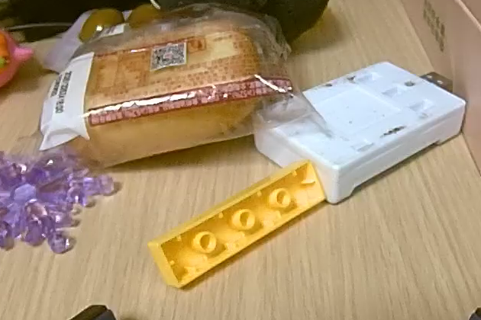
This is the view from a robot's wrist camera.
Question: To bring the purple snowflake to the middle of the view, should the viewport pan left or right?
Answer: left

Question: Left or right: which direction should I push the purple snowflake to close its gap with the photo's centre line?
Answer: right

